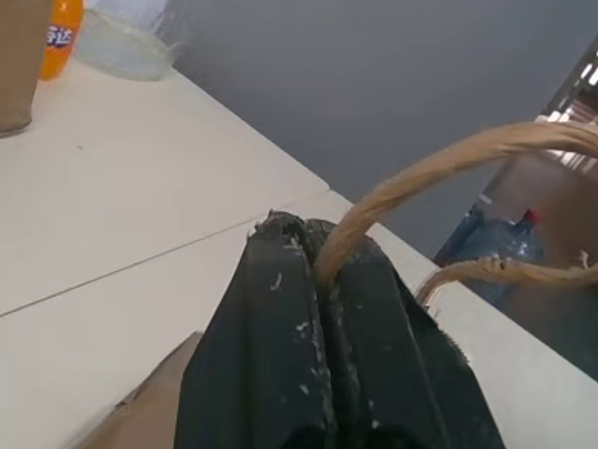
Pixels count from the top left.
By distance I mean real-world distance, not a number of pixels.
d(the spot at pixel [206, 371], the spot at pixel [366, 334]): 0.018 meters
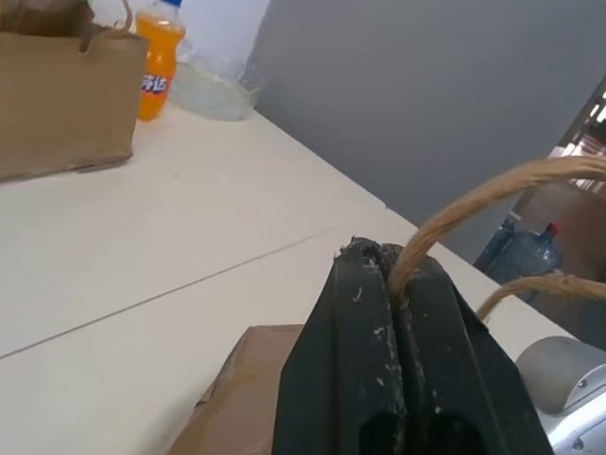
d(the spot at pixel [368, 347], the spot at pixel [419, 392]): 0.009 meters
